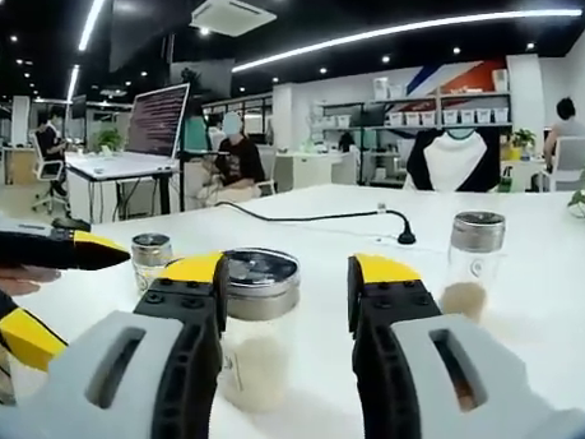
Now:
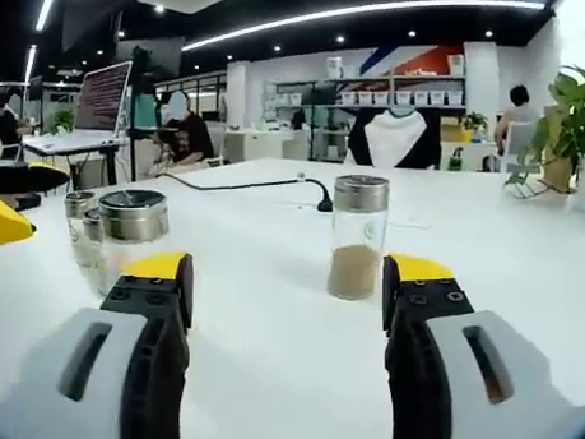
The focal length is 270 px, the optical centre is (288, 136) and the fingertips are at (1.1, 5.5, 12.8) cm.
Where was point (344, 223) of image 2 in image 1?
[454, 262]
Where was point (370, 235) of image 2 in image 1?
[477, 272]
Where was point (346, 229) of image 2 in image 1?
[453, 267]
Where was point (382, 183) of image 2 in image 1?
[500, 221]
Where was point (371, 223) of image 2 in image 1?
[479, 261]
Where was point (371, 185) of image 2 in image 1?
[490, 224]
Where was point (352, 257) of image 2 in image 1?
[460, 295]
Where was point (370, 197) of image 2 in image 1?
[489, 236]
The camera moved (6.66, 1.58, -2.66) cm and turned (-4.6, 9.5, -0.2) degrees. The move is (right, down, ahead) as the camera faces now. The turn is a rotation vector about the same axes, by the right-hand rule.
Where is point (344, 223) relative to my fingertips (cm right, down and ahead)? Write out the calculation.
Match in image 1: (454, 262)
Lens distortion: too large to triangulate
Depth ≈ 23.9 cm
Right of the camera ≈ 5.3 cm
Down from the camera ≈ 8.2 cm
Offset = (right, down, depth) - fingertips = (5.3, 8.2, 23.9) - (1.1, 5.5, 12.8) = (4.2, 2.7, 11.1) cm
Would closing now pinch that exact spot? no
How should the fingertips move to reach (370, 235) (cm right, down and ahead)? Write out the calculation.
Match in image 1: (477, 272)
Lens distortion: too large to triangulate
Depth ≈ 23.1 cm
Right of the camera ≈ 7.6 cm
Down from the camera ≈ 9.3 cm
Offset = (right, down, depth) - fingertips = (7.6, 9.3, 23.1) - (1.1, 5.5, 12.8) = (6.5, 3.8, 10.3) cm
Would closing now pinch that exact spot? no
